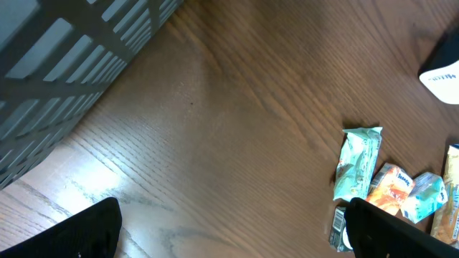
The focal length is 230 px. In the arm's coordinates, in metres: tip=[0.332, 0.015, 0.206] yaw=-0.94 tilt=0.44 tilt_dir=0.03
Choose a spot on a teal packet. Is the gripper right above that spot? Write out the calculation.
Teal packet: pixel (356, 161)
Spot straight below the gripper: (188, 139)
Gap right in the picture ≈ 0.236 m
Gap up in the picture ≈ -0.034 m
Picture right, in the arm's axes = (cos(yaw), sin(yaw)) = (cos(-0.94), sin(-0.94)) = (0.590, -0.808)
Picture up, in the arm's axes = (-sin(yaw), cos(yaw)) = (0.808, 0.590)
Move = gap right × picture right + gap up × picture up = 0.236 × (0.590, -0.808) + (-0.034) × (0.808, 0.590) = (0.112, -0.211) m
New position = tip + move = (0.332, 0.015) + (0.112, -0.211) = (0.444, -0.196) m
Length of the move = √(0.112² + (-0.211)²) = 0.239 m
Lined up (within 0.02 m)? 0.239 ≥ 0.02, so no
